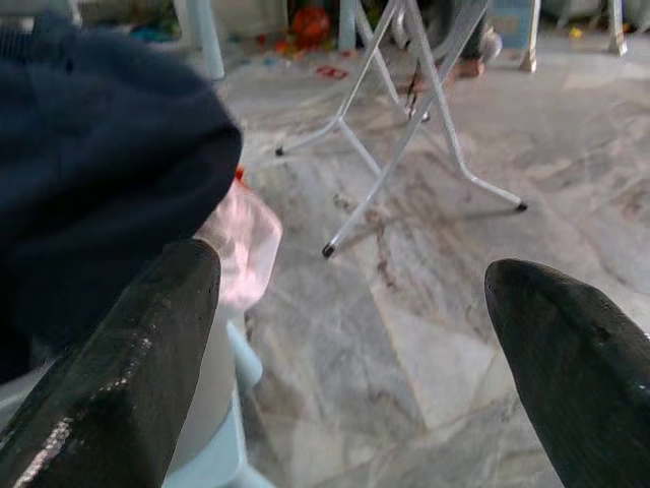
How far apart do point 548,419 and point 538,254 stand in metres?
1.139

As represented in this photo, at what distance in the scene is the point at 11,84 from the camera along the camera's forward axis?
0.186m

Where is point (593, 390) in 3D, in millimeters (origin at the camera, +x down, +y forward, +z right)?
(23, 63, 41)

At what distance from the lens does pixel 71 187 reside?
184 millimetres

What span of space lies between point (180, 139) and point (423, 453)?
2.497 ft

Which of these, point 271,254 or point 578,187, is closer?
point 271,254

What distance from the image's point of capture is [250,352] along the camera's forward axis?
32.40 inches

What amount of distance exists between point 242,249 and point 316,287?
0.732 meters

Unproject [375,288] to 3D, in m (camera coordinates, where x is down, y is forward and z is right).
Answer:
(0.111, 1.031, 0.116)

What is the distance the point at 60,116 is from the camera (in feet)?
0.614

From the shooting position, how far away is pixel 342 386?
0.861 m

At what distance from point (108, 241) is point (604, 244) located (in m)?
1.253

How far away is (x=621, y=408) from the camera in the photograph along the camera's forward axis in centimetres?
5.8

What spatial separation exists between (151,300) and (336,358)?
2.862 feet

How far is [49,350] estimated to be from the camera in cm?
20.9

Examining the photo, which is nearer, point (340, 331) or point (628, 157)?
point (340, 331)

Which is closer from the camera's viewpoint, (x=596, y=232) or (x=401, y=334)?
(x=401, y=334)

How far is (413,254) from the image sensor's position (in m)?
1.102

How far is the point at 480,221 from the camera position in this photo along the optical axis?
1.185 metres

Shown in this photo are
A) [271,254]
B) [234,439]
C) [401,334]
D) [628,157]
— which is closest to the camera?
[271,254]

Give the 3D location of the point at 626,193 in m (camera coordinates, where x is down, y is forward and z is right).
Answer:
(-0.153, 1.254, 0.912)

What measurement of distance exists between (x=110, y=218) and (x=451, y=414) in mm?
793

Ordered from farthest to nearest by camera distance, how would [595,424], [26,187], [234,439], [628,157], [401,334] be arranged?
[628,157], [401,334], [234,439], [26,187], [595,424]
